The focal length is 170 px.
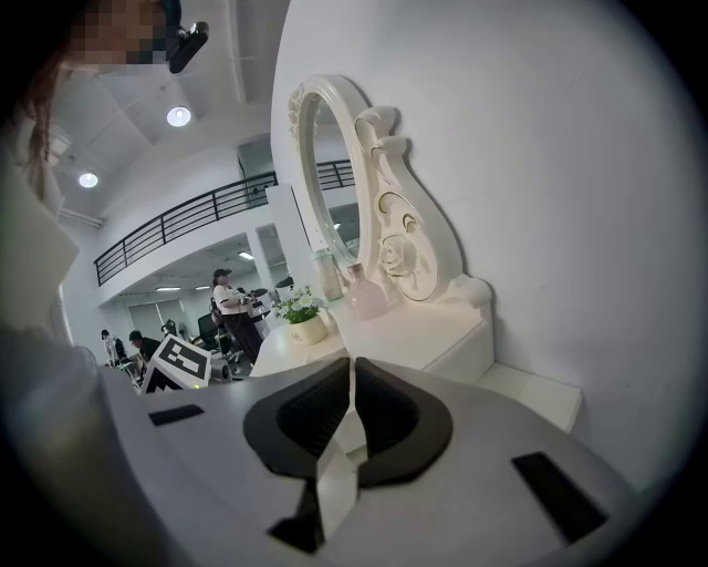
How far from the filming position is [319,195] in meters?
0.686

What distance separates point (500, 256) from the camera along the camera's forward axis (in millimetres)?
155

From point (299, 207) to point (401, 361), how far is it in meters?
1.632

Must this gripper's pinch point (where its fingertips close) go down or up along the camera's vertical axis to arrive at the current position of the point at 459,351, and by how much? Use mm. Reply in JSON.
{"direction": "down", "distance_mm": 24}

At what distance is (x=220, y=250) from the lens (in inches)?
131.43

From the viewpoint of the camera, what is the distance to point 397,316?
11.01 inches

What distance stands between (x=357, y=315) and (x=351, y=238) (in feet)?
1.189

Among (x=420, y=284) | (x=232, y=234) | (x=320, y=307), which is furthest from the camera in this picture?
(x=232, y=234)

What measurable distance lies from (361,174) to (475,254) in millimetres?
220

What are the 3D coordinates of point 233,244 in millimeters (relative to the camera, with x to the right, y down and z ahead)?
(-2825, -809, 3350)

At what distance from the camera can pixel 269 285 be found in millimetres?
3381

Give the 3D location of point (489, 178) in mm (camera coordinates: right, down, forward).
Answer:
(142, -106, 133)

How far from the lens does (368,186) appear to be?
0.260m

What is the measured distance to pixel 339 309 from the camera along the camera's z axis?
17.87 inches

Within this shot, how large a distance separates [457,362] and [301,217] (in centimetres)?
163.2

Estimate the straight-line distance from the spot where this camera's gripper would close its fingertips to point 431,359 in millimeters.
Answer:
92

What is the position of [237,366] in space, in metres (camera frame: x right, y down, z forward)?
(-2.016, 1.485, 2.315)

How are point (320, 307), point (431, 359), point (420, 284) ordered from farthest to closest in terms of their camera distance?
point (320, 307), point (420, 284), point (431, 359)

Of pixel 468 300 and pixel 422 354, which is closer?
pixel 422 354

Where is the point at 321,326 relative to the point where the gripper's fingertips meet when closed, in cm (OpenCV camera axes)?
(-10.2, 9.8, 41.1)

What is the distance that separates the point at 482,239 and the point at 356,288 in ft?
0.724

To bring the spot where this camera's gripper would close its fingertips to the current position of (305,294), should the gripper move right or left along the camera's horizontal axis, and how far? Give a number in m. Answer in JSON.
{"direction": "left", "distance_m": 0.153}

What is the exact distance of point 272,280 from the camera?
3486 mm

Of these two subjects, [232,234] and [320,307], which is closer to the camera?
[320,307]

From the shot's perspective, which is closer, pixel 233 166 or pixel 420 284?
pixel 420 284

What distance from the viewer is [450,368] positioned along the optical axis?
14.9cm

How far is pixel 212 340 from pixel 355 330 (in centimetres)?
373.0
